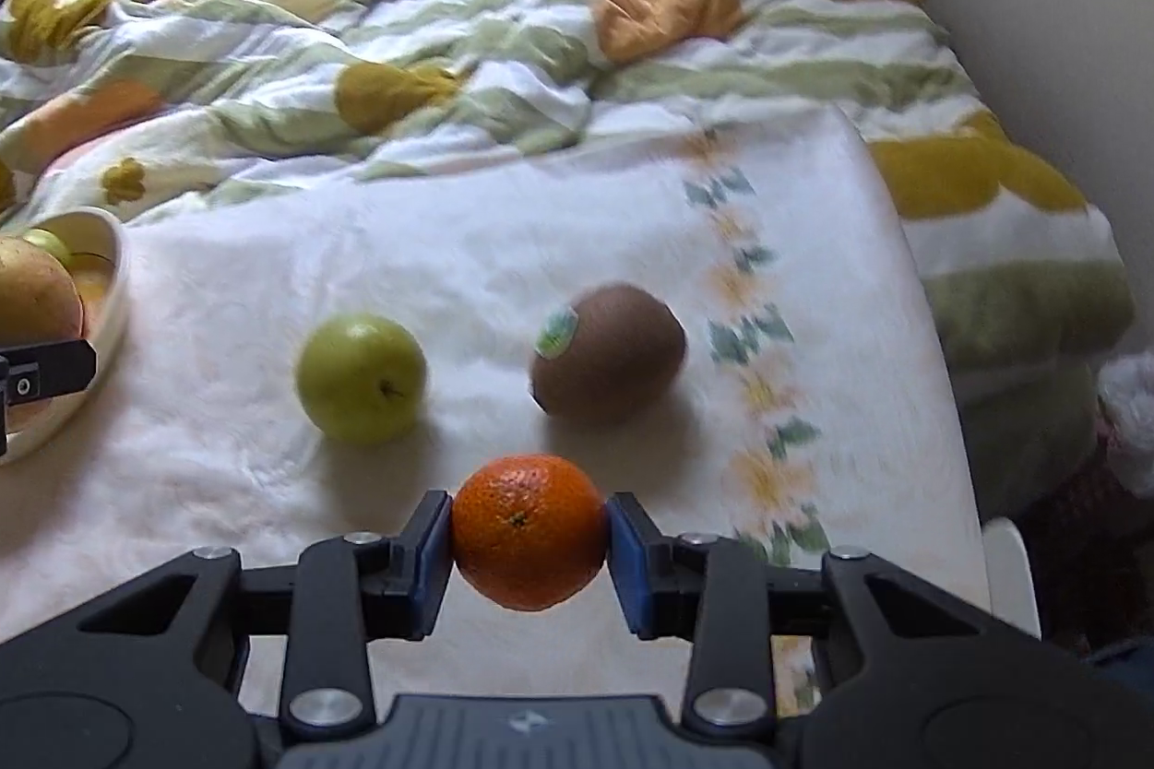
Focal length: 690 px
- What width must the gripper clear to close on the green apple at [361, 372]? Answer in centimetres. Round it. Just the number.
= 5
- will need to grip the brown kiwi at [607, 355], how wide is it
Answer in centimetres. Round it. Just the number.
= 6
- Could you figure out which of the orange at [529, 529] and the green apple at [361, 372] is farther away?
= green apple
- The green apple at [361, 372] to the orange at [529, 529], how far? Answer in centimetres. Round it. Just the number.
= 15
